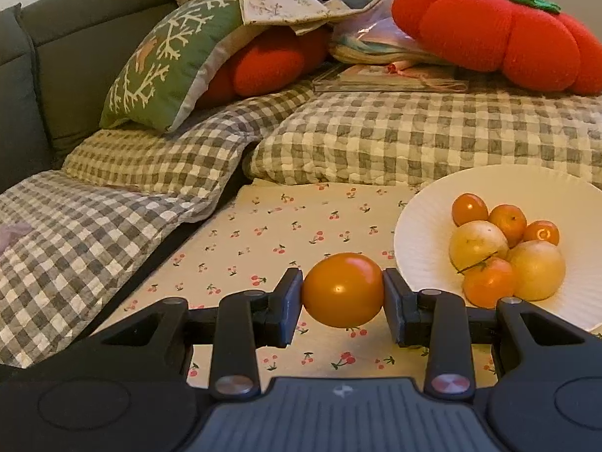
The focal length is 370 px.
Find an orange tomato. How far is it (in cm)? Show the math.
Position in the image: (343, 287)
Edges: (342, 253), (342, 327)
Size in pixels = 327 - 253 = 74 px
Real size ≈ 2.8 cm
Distance from the camera = focal length · real size / size in pixels = 370 · 2.8 / 74 = 14.0 cm
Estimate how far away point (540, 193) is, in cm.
32.1
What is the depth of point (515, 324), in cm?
7.6
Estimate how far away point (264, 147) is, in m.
0.483
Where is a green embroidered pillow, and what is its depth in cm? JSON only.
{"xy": [156, 91], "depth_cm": 50.0}
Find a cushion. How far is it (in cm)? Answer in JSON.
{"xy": [359, 138], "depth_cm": 43.5}
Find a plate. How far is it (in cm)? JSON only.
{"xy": [600, 247], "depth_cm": 25.0}
